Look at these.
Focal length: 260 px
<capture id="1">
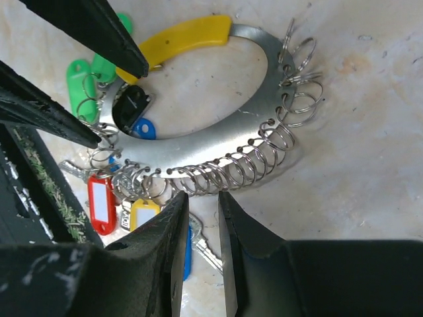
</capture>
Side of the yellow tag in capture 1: left.
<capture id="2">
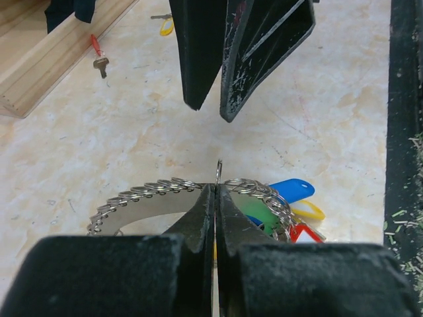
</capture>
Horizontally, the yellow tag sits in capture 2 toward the right.
